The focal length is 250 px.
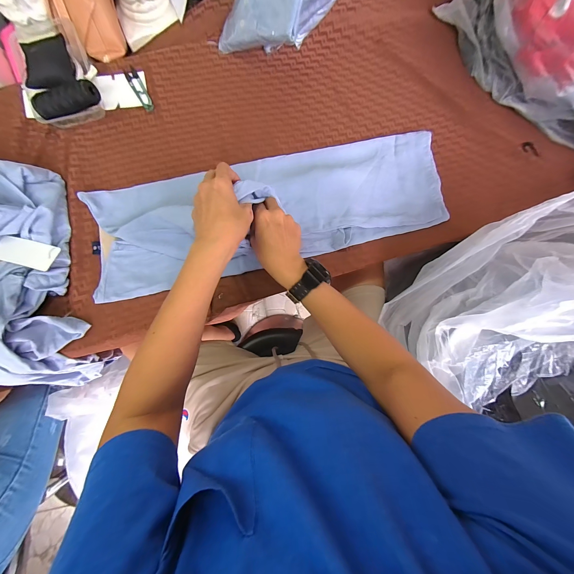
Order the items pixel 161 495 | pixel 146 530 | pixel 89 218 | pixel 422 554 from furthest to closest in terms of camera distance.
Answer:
pixel 89 218, pixel 161 495, pixel 146 530, pixel 422 554

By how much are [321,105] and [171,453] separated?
2.116 ft

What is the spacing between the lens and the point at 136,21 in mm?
510

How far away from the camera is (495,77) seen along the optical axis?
1.570ft

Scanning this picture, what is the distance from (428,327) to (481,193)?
0.324 m

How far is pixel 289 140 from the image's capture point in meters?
0.502

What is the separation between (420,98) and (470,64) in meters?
0.106

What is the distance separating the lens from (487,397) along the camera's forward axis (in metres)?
0.350

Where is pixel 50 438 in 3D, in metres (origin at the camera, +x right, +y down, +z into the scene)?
(-0.589, 0.376, 0.612)

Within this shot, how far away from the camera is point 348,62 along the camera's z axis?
525 mm

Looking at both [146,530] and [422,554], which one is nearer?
[422,554]

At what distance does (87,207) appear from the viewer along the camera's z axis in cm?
44.7

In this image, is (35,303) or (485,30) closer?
(35,303)

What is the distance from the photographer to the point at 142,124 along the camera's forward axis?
490 mm

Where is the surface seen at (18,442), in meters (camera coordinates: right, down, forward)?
(-0.608, 0.353, 0.556)

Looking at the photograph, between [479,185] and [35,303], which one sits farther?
[479,185]

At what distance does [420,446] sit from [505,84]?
2.176 ft

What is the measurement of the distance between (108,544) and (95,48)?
770mm

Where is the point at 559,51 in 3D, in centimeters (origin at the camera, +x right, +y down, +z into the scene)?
(41.6, -36.0, 37.5)

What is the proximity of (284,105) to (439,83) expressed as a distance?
1.067 feet

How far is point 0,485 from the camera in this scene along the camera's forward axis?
0.518 m

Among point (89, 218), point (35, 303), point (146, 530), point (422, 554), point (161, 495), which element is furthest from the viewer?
point (89, 218)

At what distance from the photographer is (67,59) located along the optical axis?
0.462 m
